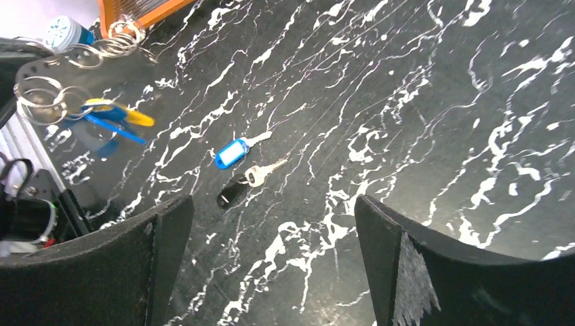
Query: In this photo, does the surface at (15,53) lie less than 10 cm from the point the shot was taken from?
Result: no
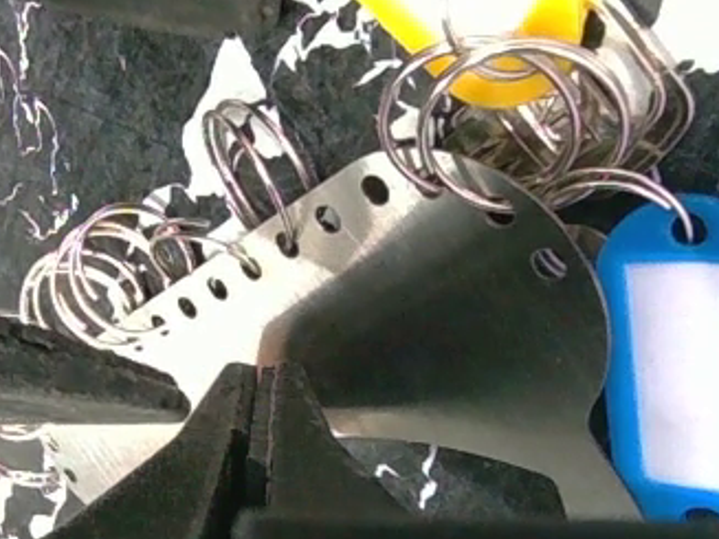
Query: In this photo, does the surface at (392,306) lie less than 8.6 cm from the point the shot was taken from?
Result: no
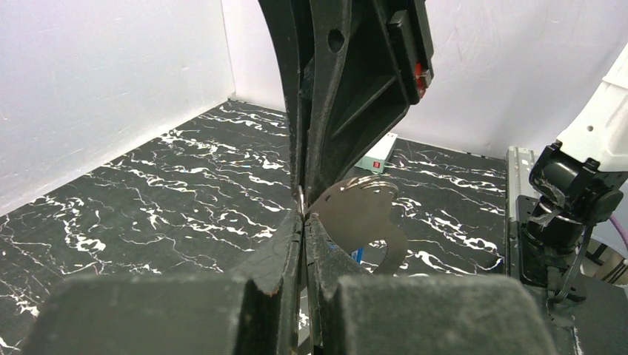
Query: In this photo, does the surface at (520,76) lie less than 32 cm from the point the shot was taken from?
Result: no
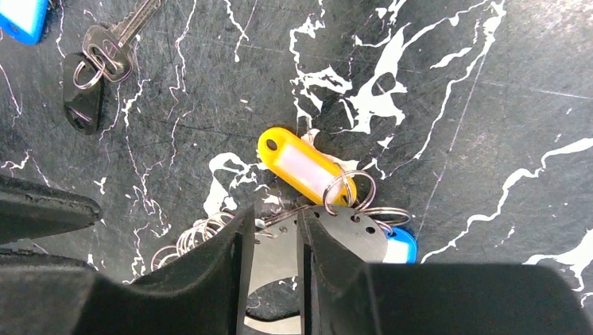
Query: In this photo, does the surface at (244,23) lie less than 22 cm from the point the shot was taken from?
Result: yes
